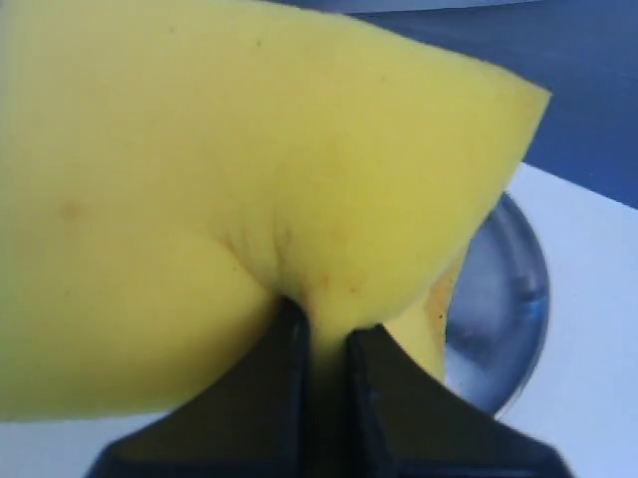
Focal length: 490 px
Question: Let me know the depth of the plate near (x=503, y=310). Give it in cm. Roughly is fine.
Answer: 34 centimeters

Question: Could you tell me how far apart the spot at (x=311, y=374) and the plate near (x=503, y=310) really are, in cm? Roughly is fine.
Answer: 30 centimeters

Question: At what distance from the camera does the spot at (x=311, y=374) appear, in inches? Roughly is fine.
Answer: 3 inches

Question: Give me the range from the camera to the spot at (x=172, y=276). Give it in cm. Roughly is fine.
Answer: 11 centimeters

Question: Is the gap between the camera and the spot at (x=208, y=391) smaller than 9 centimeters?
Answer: yes

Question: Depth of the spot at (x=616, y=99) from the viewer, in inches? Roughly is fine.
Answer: 24 inches

